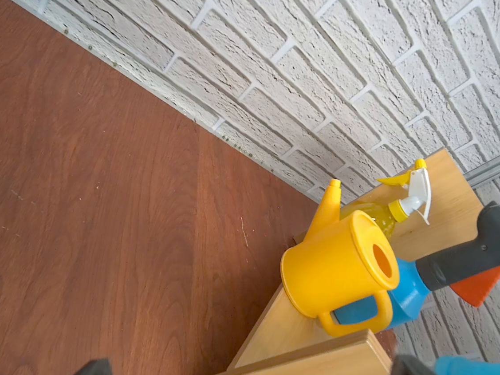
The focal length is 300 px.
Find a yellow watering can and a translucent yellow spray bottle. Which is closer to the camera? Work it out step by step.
Yellow watering can: at (339, 269), depth ≈ 34.9 cm
Translucent yellow spray bottle: at (392, 213), depth ≈ 45.7 cm
Depths: 34.9 < 45.7
Answer: yellow watering can
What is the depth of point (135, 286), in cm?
33.6
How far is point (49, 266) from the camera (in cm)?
28.7
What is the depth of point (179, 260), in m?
0.393
